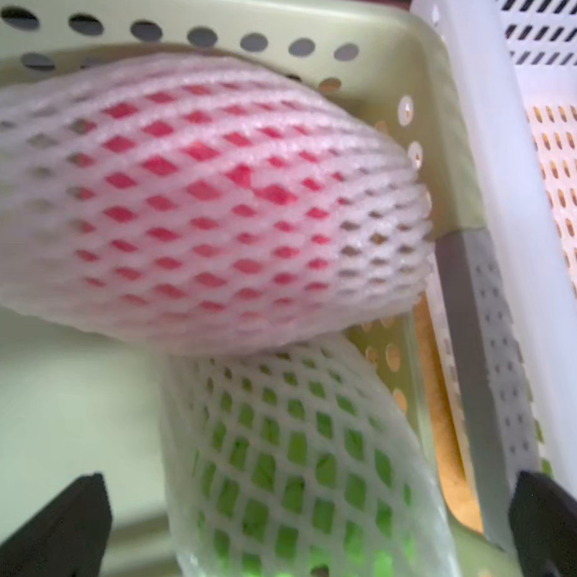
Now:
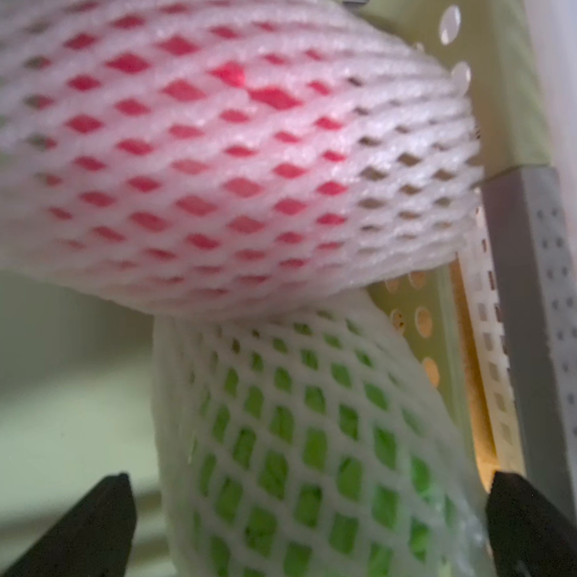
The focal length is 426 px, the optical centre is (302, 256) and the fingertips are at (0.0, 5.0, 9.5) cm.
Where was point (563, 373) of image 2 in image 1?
[500, 400]
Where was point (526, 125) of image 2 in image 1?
[465, 196]
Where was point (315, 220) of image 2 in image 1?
[304, 264]
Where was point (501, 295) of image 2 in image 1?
[452, 334]
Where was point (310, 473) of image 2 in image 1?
[294, 467]
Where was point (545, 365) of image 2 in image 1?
[486, 394]
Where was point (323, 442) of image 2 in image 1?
[304, 442]
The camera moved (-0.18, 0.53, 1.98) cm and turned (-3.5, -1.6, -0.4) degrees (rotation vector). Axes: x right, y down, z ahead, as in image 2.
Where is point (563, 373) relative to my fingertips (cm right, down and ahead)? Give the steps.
In image 1: (500, 400)
Lens distortion: small
Corrected for the turn = (500, 400) rotated by (3.5, 1.6, 0.4) degrees = (510, 375)
Parallax in x = 510 - 563 = -53 px
Pixels from centre = 510 - 302 = 208 px
Depth = (focal length · move right - pixels from centre · move ahead) / parallax = (426 · (-0.18) - 208 · 1.98) / (-53) = (-76.68 - 411.84) / (-53) = -488.52 / (-53) = 9.2 cm
Right of the camera = (x - centre x) · depth / focal length = (563 - 302) · 9.2 / 426 = 5.6 cm
Down from the camera = (y - centre y) · depth / focal length = (373 - 256) · 9.2 / 426 = 2.5 cm
Offset = (right, down, depth) - fingertips = (5.6, 2.5, 9.2) - (0.0, 5.0, 9.5) = (5.6, -2.5, -0.3) cm
Would the fingertips close on that exact spot? no
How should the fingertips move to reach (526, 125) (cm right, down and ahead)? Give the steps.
In image 1: (465, 196)
Lens distortion: small
Corrected for the turn = (465, 196) rotated by (3.5, 1.6, 0.4) degrees = (481, 170)
Parallax in x = 481 - 526 = -45 px
Pixels from centre = 481 - 302 = 179 px
Depth = (focal length · move right - pixels from centre · move ahead) / parallax = (426 · (-0.18) - 179 · 1.98) / (-45) = (-76.68 - 354.42) / (-45) = -431.1 / (-45) = 9.6 cm
Right of the camera ≈ 5.0 cm
Down from the camera ≈ -2.8 cm
Offset = (right, down, depth) - fingertips = (5.0, -2.8, 9.6) - (0.0, 5.0, 9.5) = (5.0, -7.8, 0.1) cm
Would the fingertips close on that exact spot? no
